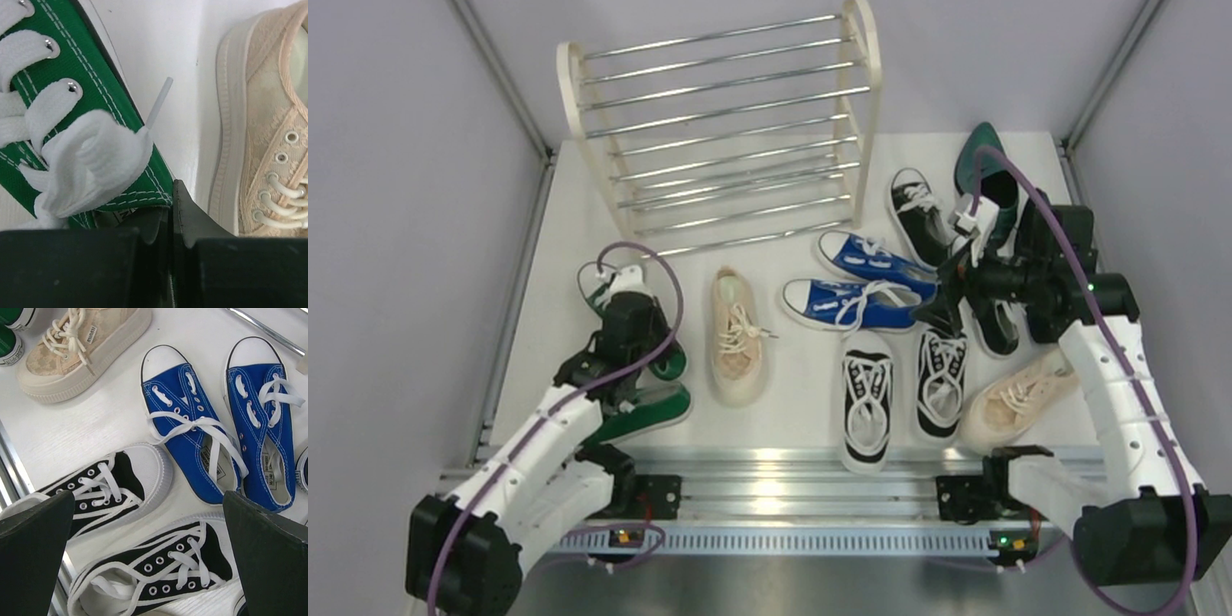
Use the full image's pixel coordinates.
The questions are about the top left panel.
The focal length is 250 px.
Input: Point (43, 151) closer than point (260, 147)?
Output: yes
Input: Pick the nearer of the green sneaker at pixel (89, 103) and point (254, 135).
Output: the green sneaker at pixel (89, 103)
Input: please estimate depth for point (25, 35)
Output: about 4.0 inches
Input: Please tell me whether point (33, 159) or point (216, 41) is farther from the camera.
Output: point (216, 41)
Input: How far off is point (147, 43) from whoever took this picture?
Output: about 8.6 inches
